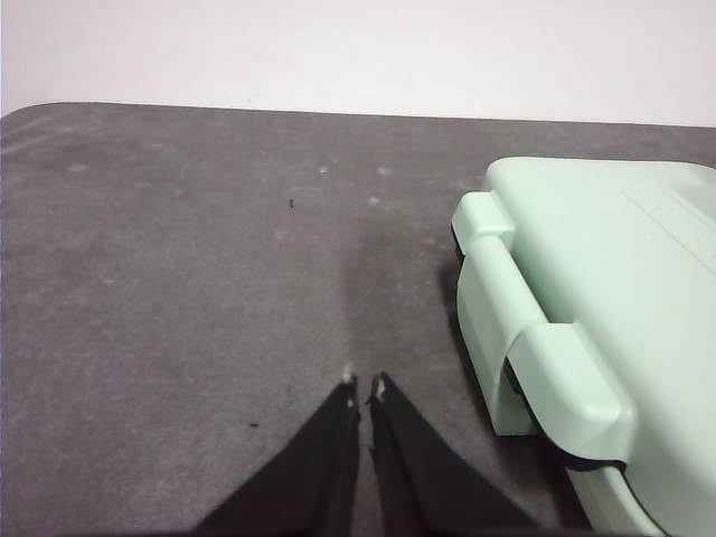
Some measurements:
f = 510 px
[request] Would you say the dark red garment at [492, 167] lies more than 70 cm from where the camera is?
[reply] The camera can't see the dark red garment from here.
